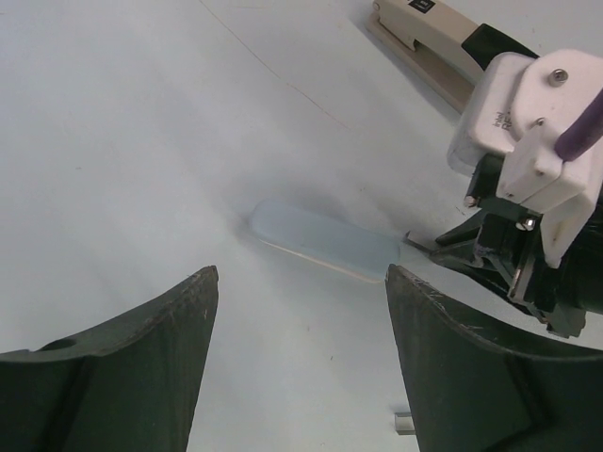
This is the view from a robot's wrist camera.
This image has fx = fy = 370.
how far ahead of the gripper tips is the stapler at pixel (424, 32) along its axis
Answer in cm. Number only. -> 21.1
Relative to my gripper, is the stapler at pixel (424, 32) on the left or the right? -> right
